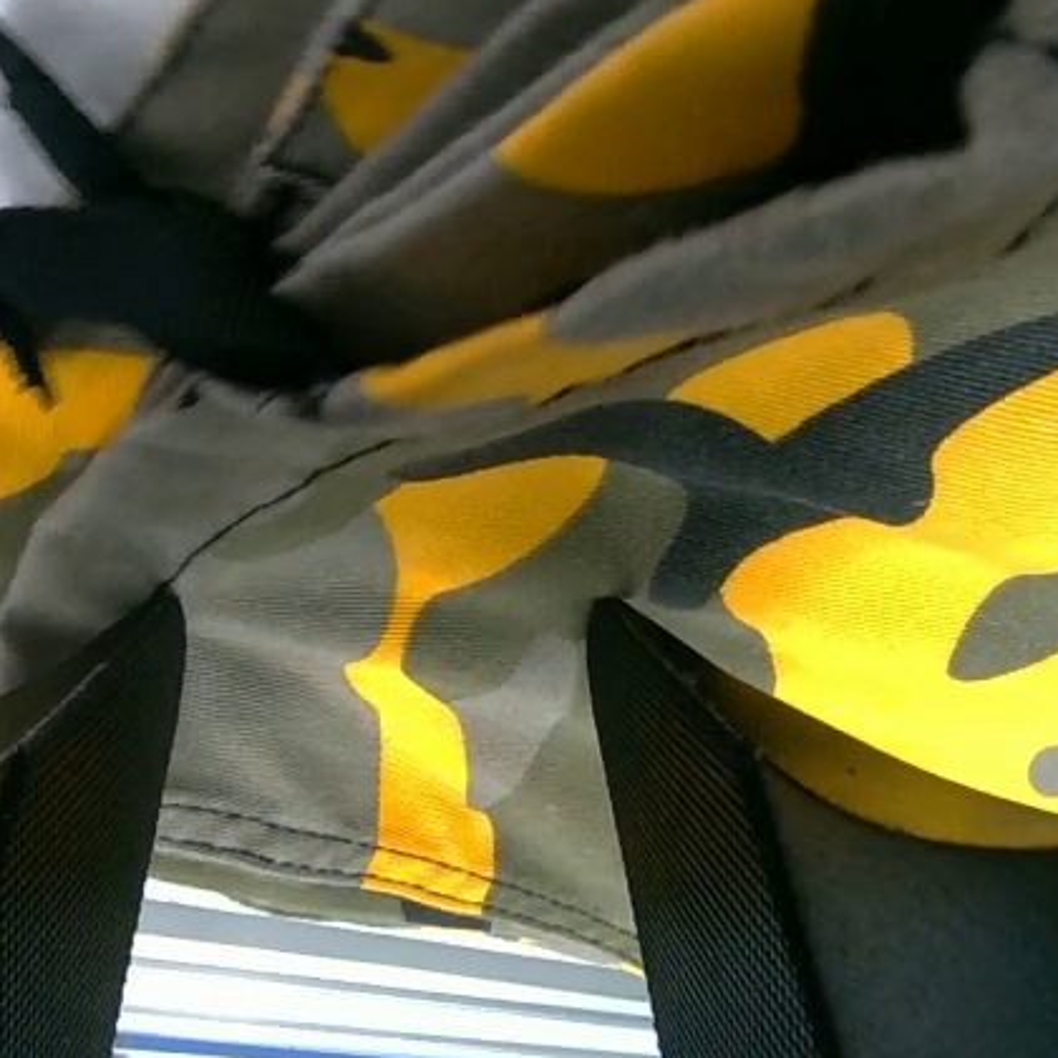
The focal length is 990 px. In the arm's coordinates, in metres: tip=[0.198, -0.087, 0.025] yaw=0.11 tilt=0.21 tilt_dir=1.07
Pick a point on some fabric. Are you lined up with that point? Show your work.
Fabric: pixel (454, 651)
Spot straight below the gripper: (380, 625)
Error right in the image ≈ 0.009 m
Error up in the image ≈ 0.002 m
Image right, in the arm's axes = (cos(yaw), sin(yaw)) = (cos(0.11), sin(0.11)) = (0.994, 0.110)
Image up, in the arm's axes = (-sin(yaw), cos(yaw)) = (-0.110, 0.994)
Move = error right × image right + error up × image up = 0.009 × (0.994, 0.110) + 0.002 × (-0.110, 0.994) = (0.009, 0.003) m
Target = tip + move = (0.198, -0.087) + (0.009, 0.003) = (0.207, -0.084) m
Distance to move = √(0.009² + 0.003²) = 0.009 m
Lined up (within 0.02 m)? 0.009 < 0.02, so yes
